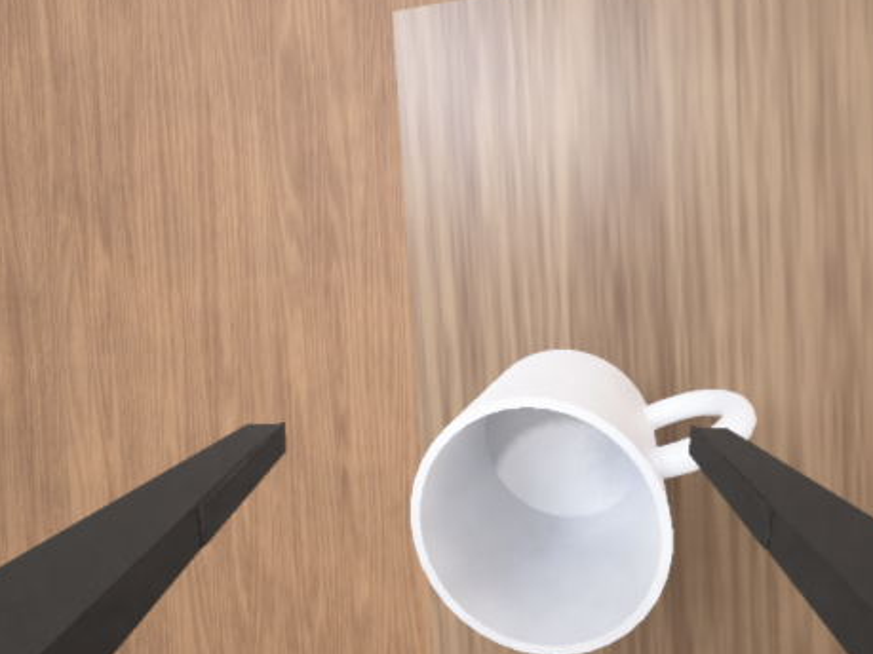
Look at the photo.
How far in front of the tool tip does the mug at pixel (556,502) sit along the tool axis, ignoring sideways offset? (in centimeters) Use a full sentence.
Along the gripper's pointing direction, the mug at pixel (556,502) lies ahead of the fingertips by 10.6 cm.

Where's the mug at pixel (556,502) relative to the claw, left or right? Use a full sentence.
In this image, the mug at pixel (556,502) sits on the gripper's right.

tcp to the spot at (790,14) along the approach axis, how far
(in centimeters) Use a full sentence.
The approach depth from the fingertips to the spot at (790,14) is about 10.9 cm.

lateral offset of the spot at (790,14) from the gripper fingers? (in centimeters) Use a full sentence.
The side-to-side move that centers the gripper on the spot at (790,14) is 12.7 cm to the right.

